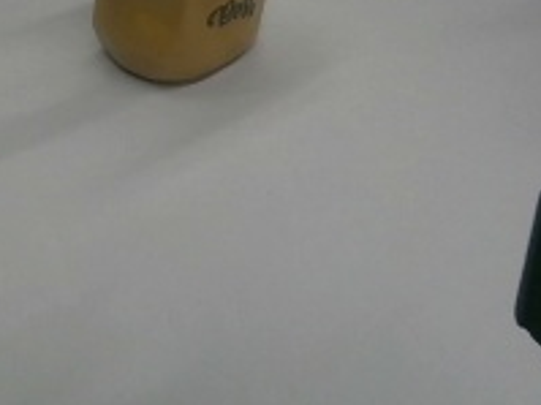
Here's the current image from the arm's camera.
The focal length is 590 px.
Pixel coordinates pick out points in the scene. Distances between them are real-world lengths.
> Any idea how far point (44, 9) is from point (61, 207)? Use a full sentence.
A string stretched from point (44, 9) to point (61, 207) would measure 0.157 meters.
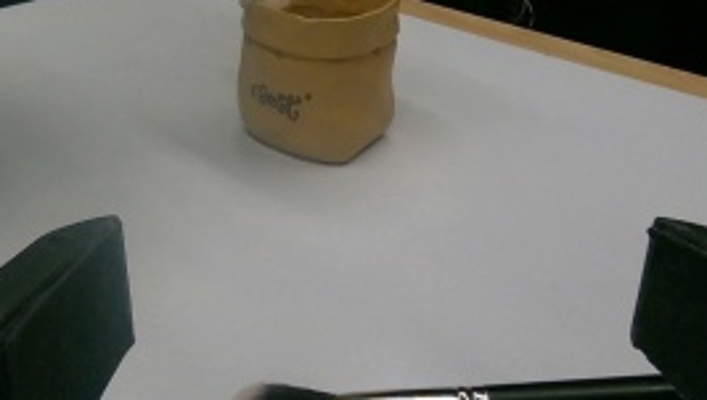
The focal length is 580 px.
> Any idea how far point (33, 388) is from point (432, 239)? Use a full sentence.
A string stretched from point (33, 388) to point (432, 239) would measure 0.204 meters.
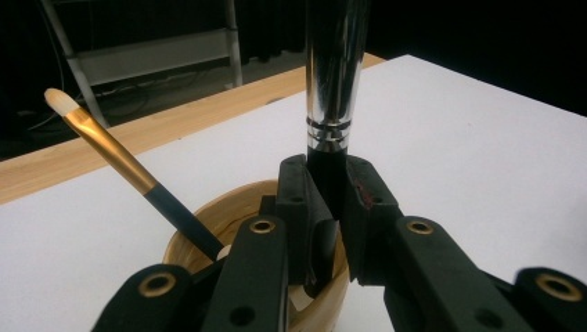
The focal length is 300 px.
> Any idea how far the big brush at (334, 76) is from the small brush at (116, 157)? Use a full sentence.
A string stretched from the big brush at (334, 76) to the small brush at (116, 157) would measure 0.078 meters.
